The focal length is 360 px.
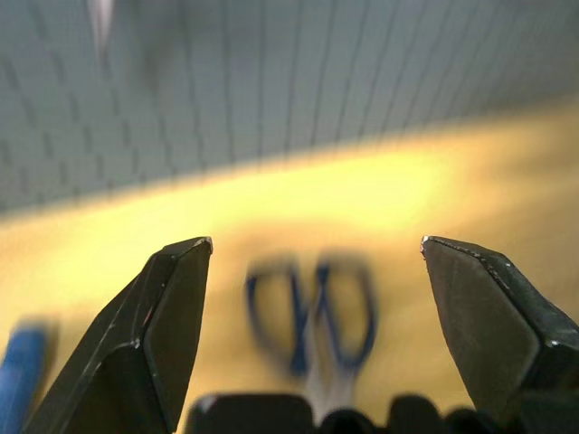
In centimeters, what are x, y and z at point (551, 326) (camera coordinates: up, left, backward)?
(-1.9, -4.7, -6.3)

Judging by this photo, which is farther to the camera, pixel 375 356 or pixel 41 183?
pixel 41 183

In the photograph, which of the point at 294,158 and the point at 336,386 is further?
the point at 294,158

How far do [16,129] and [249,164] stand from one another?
0.17 meters

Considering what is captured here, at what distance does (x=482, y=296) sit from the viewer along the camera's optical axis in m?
0.08

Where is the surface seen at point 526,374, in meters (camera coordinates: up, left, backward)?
(-0.029, -0.044, -0.064)

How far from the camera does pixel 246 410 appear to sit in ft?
0.17

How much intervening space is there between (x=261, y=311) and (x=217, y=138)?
162 mm

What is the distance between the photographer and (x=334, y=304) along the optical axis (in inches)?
8.98

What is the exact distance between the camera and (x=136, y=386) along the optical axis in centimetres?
6.3

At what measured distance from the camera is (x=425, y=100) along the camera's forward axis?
0.37 meters

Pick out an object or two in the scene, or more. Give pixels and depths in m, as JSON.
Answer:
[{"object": "scissors", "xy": [312, 312], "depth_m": 0.224}]

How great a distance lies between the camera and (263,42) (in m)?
0.27

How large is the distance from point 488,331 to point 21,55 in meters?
0.27

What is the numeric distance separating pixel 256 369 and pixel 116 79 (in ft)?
0.69

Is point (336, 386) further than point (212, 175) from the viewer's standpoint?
No

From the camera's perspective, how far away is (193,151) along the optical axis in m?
0.30

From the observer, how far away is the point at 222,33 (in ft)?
0.81
